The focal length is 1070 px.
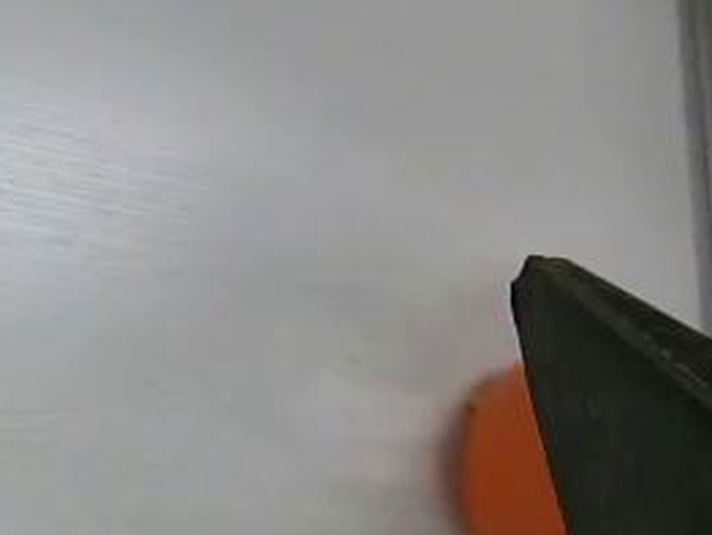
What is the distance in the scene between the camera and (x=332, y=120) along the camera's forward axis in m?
0.611

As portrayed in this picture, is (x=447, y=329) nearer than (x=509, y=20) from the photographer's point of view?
Yes

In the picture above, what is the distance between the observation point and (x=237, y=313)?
554 millimetres

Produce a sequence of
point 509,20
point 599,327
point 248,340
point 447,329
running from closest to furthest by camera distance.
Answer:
point 599,327, point 248,340, point 447,329, point 509,20

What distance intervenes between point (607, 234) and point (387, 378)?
8.87 inches

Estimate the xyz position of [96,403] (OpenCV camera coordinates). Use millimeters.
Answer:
(-123, 64, 498)

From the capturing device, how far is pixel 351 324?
23.62 inches

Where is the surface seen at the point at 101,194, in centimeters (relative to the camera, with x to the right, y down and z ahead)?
(-12.5, -3.6, 51.1)

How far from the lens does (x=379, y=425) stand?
23.75 inches

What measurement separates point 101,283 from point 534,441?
23.8cm

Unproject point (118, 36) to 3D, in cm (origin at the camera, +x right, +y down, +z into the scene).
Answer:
(-12.2, -11.8, 52.9)

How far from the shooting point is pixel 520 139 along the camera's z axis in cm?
71.1

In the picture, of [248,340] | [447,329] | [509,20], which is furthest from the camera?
[509,20]

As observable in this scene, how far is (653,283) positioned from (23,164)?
0.468 m

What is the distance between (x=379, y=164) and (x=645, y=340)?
52.1cm

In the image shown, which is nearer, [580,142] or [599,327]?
[599,327]

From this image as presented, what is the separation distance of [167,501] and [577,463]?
409 millimetres

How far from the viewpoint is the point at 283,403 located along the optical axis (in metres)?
0.565

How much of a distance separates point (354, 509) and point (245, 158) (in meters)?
0.196

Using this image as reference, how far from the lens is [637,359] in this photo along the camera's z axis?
11.3 cm

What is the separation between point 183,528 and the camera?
1.704 feet

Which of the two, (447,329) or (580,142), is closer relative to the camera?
(447,329)

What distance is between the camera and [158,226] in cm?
53.0
